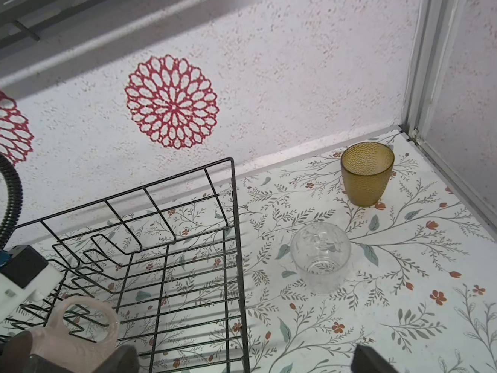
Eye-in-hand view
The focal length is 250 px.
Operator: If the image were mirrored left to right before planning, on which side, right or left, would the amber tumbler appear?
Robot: left
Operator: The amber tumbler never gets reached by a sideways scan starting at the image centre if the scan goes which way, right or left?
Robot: left
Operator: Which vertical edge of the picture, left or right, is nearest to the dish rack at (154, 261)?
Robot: left
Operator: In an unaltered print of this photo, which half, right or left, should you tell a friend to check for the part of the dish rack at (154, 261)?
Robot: left
